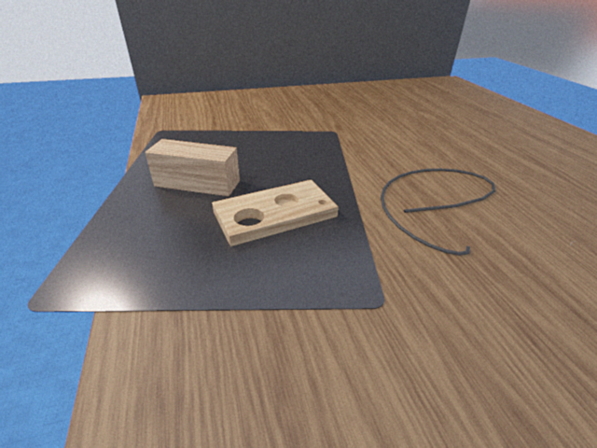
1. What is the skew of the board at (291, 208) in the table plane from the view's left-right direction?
About 26°.
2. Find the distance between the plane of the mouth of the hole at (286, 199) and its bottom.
About 0.8 cm.
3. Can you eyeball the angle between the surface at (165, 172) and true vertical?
About 0°.
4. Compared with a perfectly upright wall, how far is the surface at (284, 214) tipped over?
About 90°.
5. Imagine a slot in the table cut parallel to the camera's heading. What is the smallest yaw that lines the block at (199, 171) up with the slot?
About 79°.
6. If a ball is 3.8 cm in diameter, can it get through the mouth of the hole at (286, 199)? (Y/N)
N.
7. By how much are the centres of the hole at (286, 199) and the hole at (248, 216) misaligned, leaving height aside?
About 5.0 cm.
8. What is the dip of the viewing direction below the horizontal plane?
About 37°.
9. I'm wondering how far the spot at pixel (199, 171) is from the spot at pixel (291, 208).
About 11.9 cm.
